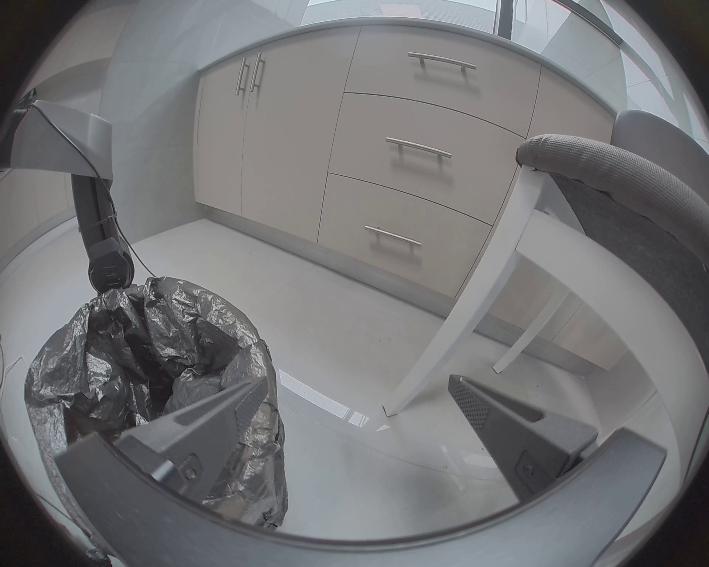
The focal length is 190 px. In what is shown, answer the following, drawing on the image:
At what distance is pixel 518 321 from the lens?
0.46 meters

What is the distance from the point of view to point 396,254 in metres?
0.53

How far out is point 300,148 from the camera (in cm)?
47.7

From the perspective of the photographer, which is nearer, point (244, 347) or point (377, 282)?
point (244, 347)

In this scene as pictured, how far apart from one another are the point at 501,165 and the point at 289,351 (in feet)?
2.08

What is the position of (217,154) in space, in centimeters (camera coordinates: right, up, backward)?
(-57.2, 53.7, -59.1)

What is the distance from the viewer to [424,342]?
0.51 meters

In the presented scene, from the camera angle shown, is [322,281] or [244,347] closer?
[244,347]

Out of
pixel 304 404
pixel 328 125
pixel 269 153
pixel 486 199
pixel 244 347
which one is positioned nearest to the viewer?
pixel 244 347

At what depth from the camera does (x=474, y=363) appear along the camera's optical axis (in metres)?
0.47

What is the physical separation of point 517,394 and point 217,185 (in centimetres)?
133.2

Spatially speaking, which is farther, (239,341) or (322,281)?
(322,281)

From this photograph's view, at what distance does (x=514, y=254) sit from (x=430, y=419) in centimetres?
35.9

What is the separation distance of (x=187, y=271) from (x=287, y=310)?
395 millimetres

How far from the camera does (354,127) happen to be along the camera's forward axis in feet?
1.32

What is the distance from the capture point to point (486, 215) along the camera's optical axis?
386 millimetres

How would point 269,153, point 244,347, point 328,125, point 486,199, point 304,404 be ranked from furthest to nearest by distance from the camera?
1. point 269,153
2. point 328,125
3. point 486,199
4. point 304,404
5. point 244,347

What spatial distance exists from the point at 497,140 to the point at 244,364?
1.849 ft

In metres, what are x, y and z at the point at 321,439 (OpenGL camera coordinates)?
(-0.057, -0.264, -0.266)

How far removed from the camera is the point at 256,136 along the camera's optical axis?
19.72 inches

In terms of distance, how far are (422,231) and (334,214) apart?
0.831 feet

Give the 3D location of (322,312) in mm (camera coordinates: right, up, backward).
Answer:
(-90, -82, -523)

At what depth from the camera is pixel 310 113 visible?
1.363 ft
